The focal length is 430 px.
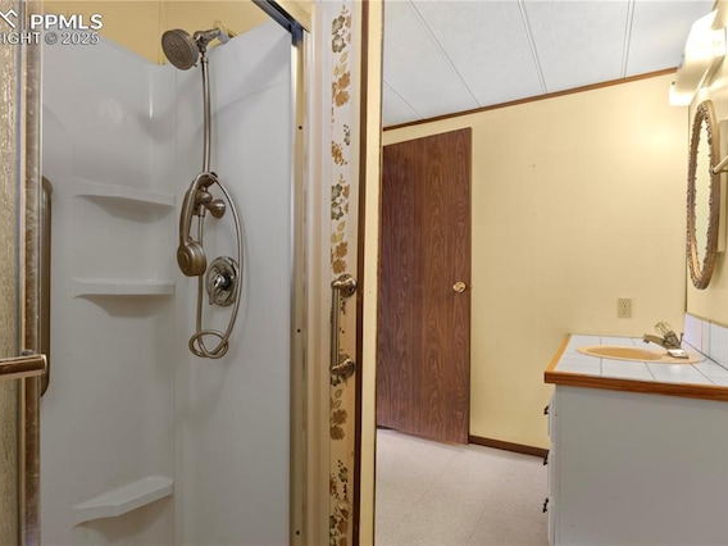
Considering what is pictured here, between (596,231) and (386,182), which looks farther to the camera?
(386,182)

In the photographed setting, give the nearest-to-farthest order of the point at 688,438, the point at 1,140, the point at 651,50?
the point at 1,140
the point at 688,438
the point at 651,50

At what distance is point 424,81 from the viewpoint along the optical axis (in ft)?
8.37

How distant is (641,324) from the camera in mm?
2447

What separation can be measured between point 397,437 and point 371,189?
2.38m

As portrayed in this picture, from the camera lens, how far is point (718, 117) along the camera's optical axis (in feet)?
5.66

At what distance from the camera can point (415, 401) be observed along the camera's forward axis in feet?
9.88

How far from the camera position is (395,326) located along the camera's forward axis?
312 cm

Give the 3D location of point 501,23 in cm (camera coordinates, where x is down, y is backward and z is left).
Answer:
(-112, -198, -62)

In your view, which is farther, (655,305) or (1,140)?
(655,305)

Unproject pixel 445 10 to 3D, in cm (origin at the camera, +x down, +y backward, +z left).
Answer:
(-113, -188, -35)

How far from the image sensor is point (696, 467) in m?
1.29

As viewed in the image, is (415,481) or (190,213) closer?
(190,213)

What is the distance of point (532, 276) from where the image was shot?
276 cm

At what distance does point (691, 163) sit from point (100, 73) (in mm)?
2525

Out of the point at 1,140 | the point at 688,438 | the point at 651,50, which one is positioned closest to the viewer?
the point at 1,140

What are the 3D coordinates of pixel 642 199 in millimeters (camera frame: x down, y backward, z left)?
(-411, -2465, -1552)

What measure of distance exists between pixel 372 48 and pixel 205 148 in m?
0.59

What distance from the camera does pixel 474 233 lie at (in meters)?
2.94

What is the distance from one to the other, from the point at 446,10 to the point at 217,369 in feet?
5.69

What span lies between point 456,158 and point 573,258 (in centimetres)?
98

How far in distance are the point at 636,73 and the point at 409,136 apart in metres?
1.41

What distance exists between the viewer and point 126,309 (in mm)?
1458
